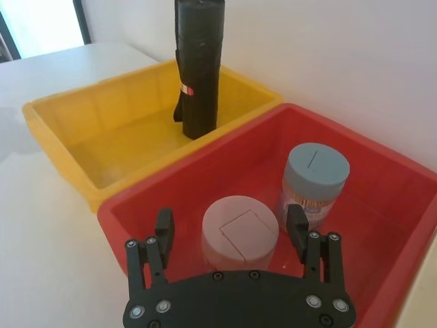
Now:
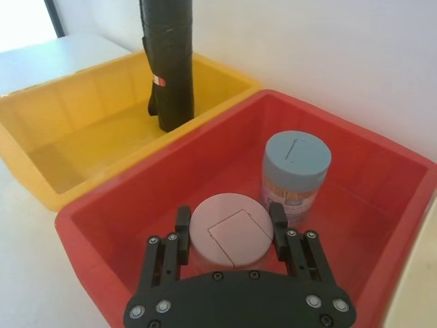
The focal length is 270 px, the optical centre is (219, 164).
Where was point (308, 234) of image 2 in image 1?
[331, 236]
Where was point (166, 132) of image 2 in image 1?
[191, 139]
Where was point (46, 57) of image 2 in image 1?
[76, 62]
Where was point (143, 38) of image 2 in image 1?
[176, 51]
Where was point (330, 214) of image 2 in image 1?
[344, 224]
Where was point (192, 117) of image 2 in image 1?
[216, 125]
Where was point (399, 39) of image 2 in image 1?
[417, 62]
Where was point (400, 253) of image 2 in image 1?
[413, 261]
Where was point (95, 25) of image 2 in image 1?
[122, 34]
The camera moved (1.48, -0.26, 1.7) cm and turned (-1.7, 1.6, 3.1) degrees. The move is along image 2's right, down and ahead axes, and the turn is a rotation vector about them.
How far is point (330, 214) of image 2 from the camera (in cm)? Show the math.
Match in image 1: (344, 224)
Lens distortion: small
Corrected for the turn = (344, 224) rotated by (1.7, -1.6, -3.1) degrees = (337, 208)
Shift in x = 337 − 330 = 7 px, too small to triangulate
Depth ≈ 25.4 cm
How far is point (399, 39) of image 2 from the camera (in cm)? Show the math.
Match in image 1: (417, 62)
Lens distortion: small
Corrected for the turn = (417, 62) rotated by (1.7, -1.6, -3.1) degrees = (402, 45)
Shift in y = 45 − 39 = 6 px, too small to triangulate
Depth ≈ 22.7 cm
